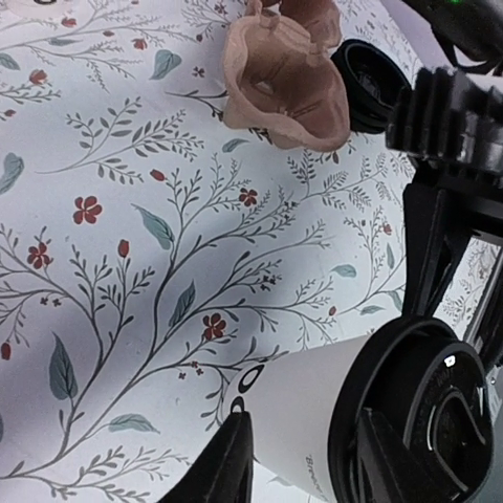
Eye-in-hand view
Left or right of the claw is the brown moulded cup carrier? left
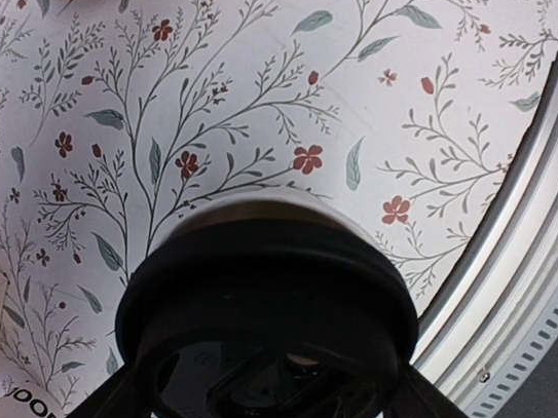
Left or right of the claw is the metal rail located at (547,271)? right
